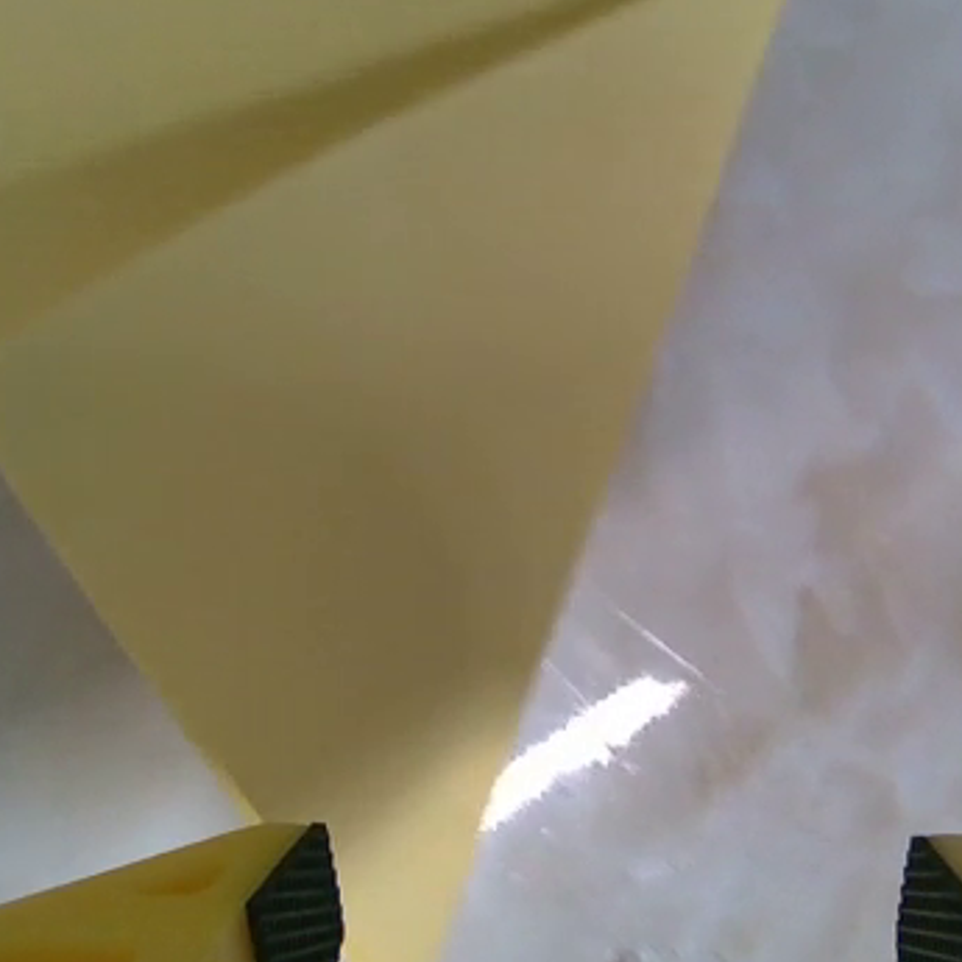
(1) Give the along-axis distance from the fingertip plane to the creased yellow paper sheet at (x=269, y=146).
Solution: 4 centimeters
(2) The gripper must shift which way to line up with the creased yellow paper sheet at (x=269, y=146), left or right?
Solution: left
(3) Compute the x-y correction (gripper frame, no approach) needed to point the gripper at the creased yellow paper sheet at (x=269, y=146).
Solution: left by 3 centimeters and up by 5 centimeters
